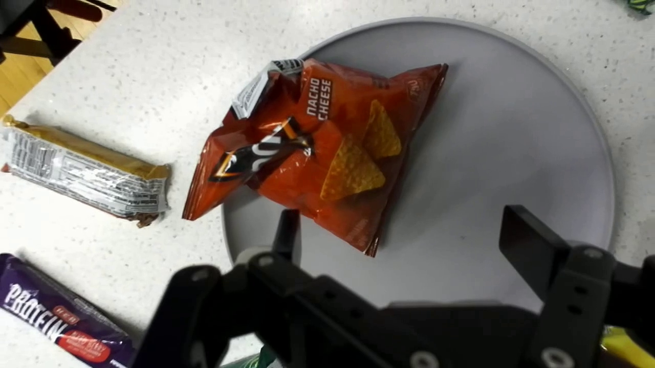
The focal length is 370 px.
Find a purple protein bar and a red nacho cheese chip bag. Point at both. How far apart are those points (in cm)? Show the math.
Purple protein bar: at (51, 308), depth ≈ 29.6 cm
Red nacho cheese chip bag: at (310, 141), depth ≈ 20.3 cm
Gap in the image plane ≈ 24.4 cm
Depth gap = 29.6 - 20.3 = 9.3 cm
Total distance = sqrt(gap in the image plane^2 + depth gap^2) = sqrt(24.4^2 + 9.3^2) = 26.1 cm
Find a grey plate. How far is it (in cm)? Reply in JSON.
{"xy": [510, 146], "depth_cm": 25.3}
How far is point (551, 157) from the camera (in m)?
0.25
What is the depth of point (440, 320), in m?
0.09
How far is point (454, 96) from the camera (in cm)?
24.9
